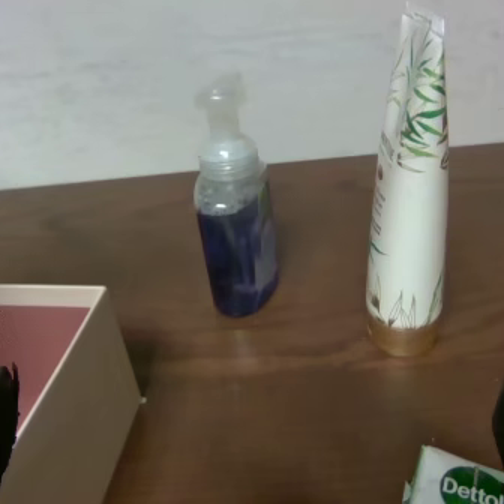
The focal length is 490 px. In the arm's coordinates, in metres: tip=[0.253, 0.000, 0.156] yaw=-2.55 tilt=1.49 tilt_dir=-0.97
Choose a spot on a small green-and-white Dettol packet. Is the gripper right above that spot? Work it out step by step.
Small green-and-white Dettol packet: pixel (453, 480)
Going straight down, the gripper lands: below the image
Gap right in the image ≈ 0.069 m
Gap up in the image ≈ 0.069 m
Image right, in the arm's axes = (cos(yaw), sin(yaw)) = (cos(-2.55), sin(-2.55)) = (-0.830, -0.558)
Image up, in the arm's axes = (-sin(yaw), cos(yaw)) = (0.558, -0.830)
Move = gap right · image right + gap up · image up = 0.069 · (-0.830, -0.558) + 0.069 · (0.558, -0.830) = (-0.019, -0.096) m
New position = tip + move = (0.253, 0.000) + (-0.019, -0.096) = (0.234, -0.096) m
Length of the move = √((-0.019)² + (-0.096)²) = 0.098 m
Lined up (within 0.02 m)? 0.098 ≥ 0.02, so no
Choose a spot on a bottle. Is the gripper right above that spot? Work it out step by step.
Bottle: pixel (233, 197)
Going straight down, the gripper lands: below the image
Gap right in the image ≈ -0.024 m
Gap up in the image ≈ 0.231 m
Image right, in the arm's axes = (cos(yaw), sin(yaw)) = (cos(-2.55), sin(-2.55)) = (-0.830, -0.558)
Image up, in the arm's axes = (-sin(yaw), cos(yaw)) = (0.558, -0.830)
Move = gap right · image right + gap up · image up = -0.024 · (-0.830, -0.558) + 0.231 · (0.558, -0.830) = (0.149, -0.178) m
New position = tip + move = (0.253, 0.000) + (0.149, -0.178) = (0.402, -0.178) m
Length of the move = √(0.149² + (-0.178)²) = 0.232 m
Lined up (within 0.02 m)? 0.232 ≥ 0.02, so no
